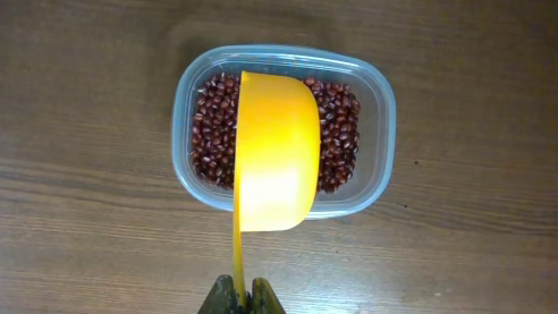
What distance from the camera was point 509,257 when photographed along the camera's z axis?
0.383 meters

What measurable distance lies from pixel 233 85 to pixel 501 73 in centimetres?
27.3

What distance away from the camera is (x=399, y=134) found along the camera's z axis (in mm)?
361

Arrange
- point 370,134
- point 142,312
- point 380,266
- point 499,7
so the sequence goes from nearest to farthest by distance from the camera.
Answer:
1. point 370,134
2. point 142,312
3. point 380,266
4. point 499,7

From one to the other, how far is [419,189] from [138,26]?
0.989ft

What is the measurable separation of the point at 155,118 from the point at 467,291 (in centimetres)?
34.3

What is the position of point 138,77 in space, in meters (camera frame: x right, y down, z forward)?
(-0.125, -0.071, 0.318)

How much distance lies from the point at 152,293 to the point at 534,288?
376 millimetres

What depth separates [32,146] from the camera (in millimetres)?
302

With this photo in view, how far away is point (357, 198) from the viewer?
0.279 m

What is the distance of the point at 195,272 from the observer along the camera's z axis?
1.076ft

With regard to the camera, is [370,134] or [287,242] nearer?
[370,134]

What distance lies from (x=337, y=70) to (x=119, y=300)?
10.65 inches

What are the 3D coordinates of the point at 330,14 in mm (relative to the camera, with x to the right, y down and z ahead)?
(47, -133, 350)

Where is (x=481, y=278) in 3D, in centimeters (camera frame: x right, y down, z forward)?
(19.9, 12.0, 37.8)

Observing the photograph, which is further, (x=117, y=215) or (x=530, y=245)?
(x=530, y=245)

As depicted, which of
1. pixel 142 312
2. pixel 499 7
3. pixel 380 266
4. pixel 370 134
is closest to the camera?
pixel 370 134

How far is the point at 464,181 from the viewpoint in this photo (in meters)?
0.374

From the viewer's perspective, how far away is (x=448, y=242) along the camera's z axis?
0.371m

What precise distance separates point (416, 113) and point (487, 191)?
105 mm

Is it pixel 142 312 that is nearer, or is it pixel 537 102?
pixel 142 312

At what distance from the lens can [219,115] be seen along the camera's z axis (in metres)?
0.283

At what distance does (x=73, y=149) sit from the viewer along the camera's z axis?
0.308 m
